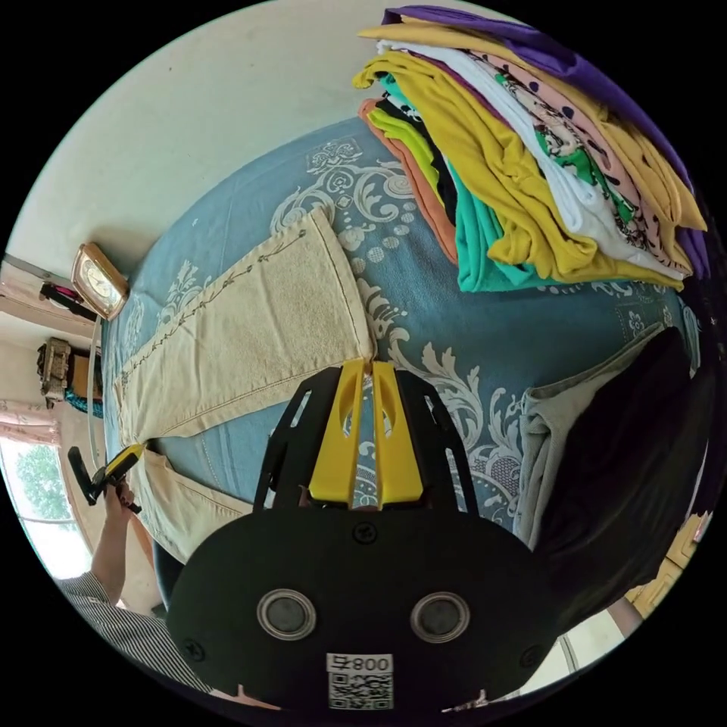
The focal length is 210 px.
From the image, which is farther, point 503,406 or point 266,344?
point 266,344

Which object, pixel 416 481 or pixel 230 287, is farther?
pixel 230 287

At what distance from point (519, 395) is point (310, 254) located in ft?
0.95

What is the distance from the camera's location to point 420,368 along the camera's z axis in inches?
7.76

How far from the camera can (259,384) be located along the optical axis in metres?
0.24

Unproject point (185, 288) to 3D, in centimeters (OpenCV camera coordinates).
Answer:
(-38.8, -17.3, 33.8)

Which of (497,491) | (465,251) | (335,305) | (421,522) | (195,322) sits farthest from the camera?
(195,322)

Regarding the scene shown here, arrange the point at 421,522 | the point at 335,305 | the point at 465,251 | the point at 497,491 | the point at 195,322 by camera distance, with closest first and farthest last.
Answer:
the point at 421,522
the point at 465,251
the point at 497,491
the point at 335,305
the point at 195,322

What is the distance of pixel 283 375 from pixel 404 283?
0.17 metres

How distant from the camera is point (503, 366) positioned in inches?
6.96

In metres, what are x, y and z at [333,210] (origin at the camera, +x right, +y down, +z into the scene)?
(-0.047, -0.226, 0.251)

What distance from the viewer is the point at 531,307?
17.3 centimetres

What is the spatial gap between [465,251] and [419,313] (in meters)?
0.09

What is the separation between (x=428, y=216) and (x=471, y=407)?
19.8 centimetres

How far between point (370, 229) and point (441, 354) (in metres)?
0.18

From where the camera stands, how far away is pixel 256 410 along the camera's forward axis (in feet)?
0.79

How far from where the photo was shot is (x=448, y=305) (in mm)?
197

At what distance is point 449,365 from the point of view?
0.19m

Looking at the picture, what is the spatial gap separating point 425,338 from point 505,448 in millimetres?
132

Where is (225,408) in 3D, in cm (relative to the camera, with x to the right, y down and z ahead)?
(-19.8, 5.4, 25.7)

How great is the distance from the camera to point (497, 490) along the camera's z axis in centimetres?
16.3

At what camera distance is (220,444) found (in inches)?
10.11

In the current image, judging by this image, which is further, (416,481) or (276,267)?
(276,267)
